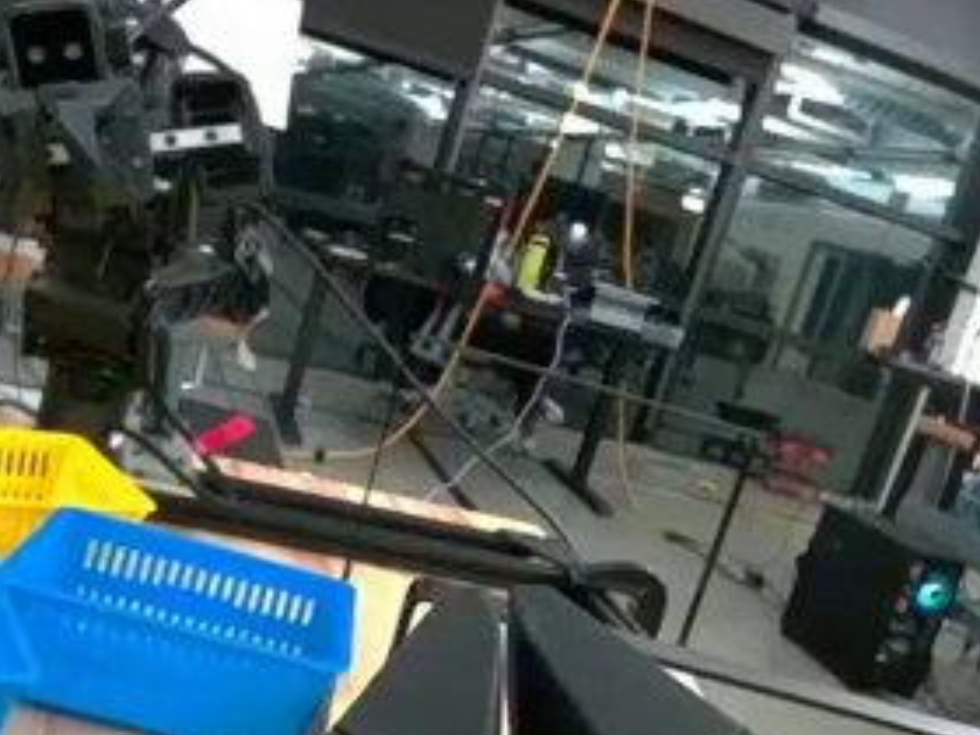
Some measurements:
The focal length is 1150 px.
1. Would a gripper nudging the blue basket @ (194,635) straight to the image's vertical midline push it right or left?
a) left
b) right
b) right
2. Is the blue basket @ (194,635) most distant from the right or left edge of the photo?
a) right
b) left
a) right
